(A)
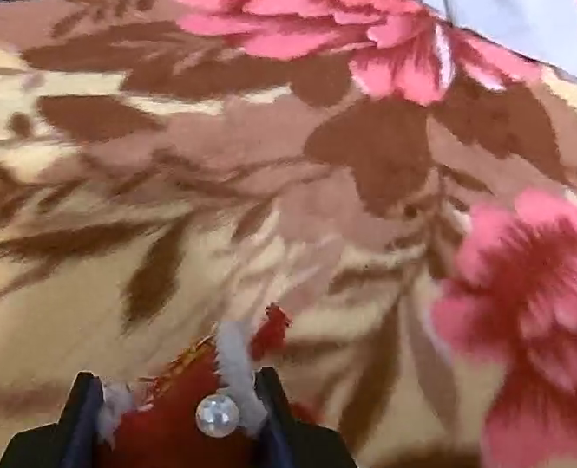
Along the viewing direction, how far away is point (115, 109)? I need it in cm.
Estimated at 29.0 centimeters.
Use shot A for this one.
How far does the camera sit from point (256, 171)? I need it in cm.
27.8 centimeters or so.
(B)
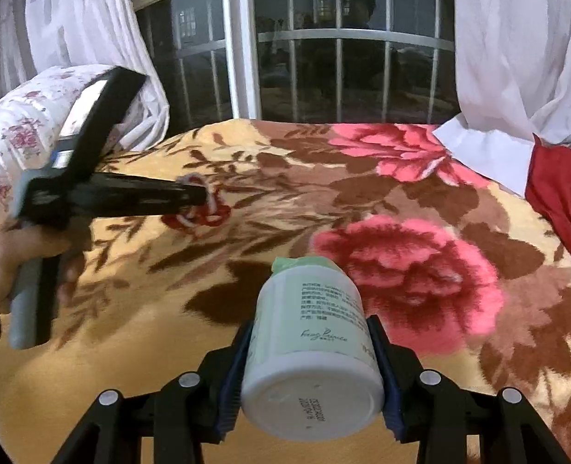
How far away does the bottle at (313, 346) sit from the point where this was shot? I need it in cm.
It's 7.7 centimeters away.
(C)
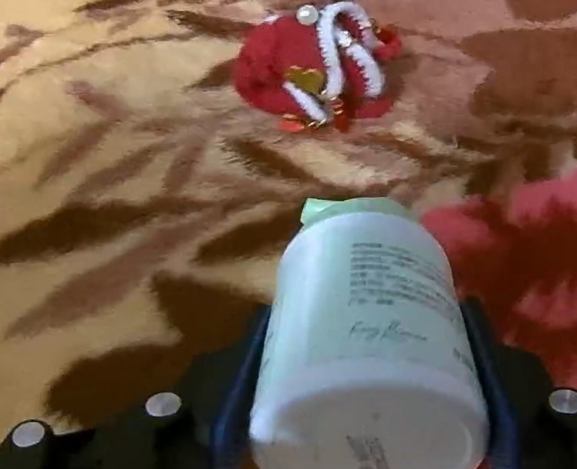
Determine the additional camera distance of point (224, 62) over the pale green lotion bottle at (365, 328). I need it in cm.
Point (224, 62) is 14.7 centimeters farther back.
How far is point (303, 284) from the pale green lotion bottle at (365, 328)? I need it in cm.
I get 2.3 centimeters.
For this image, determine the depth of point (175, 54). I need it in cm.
The depth is 23.8 centimeters.
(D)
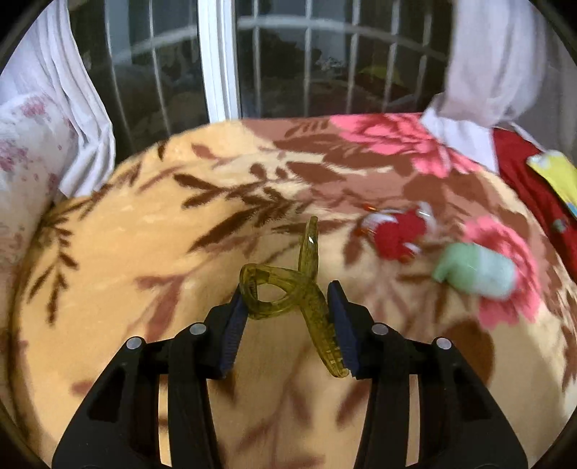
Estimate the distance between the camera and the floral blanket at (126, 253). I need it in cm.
Close to 18.8 centimeters.
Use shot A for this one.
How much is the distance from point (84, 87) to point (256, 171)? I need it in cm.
Best guess: 12.1 centimeters.
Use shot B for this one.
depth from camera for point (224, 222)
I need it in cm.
Maybe 34.2 centimeters.
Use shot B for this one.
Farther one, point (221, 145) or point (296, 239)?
Farther: point (221, 145)
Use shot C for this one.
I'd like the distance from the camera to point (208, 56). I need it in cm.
That's 23.5 centimeters.
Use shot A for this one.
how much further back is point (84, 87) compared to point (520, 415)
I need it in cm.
9.4 centimeters, approximately.
